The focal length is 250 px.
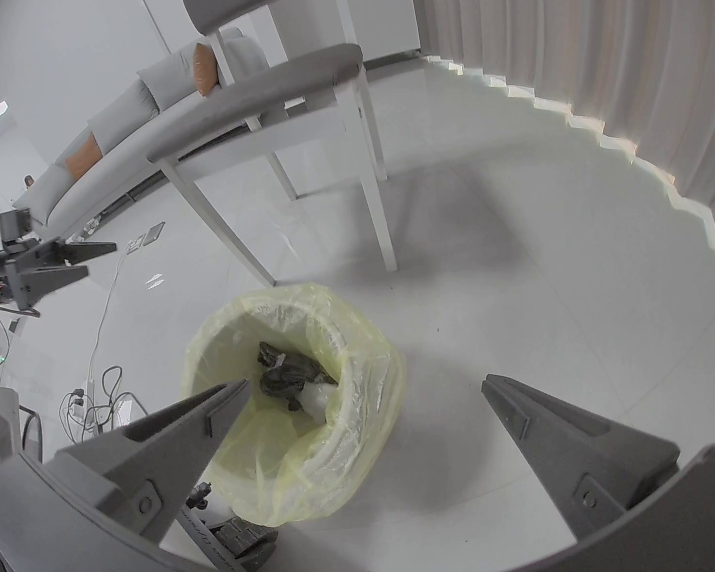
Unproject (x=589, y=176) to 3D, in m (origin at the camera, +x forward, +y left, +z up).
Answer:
(0.573, -0.753, 0.333)

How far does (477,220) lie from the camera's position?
603mm

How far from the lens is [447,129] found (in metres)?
0.881

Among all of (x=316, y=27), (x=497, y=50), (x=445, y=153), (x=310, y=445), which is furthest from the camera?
(x=316, y=27)

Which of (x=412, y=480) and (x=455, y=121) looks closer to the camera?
(x=412, y=480)

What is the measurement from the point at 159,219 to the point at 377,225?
1344 mm

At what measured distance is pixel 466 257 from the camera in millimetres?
556

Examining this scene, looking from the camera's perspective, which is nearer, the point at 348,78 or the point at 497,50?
the point at 348,78

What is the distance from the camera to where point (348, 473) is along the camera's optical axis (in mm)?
212

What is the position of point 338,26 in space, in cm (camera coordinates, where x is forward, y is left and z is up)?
(136.1, 16.9, 202.5)

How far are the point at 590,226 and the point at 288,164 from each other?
45.03 inches

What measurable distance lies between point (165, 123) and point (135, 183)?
520 millimetres

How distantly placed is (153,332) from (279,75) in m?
0.849

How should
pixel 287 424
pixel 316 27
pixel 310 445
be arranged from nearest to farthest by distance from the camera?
1. pixel 310 445
2. pixel 287 424
3. pixel 316 27

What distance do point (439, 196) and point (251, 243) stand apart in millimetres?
618

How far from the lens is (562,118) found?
767 mm

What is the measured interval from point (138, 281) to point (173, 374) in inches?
23.31

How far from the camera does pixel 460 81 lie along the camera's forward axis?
1.190 metres

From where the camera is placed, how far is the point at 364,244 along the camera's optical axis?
0.660 metres

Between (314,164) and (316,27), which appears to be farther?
(316,27)

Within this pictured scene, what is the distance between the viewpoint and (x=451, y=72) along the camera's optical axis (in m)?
1.339

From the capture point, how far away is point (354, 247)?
662mm

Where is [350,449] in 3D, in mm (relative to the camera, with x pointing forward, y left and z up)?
(216, 7, -154)
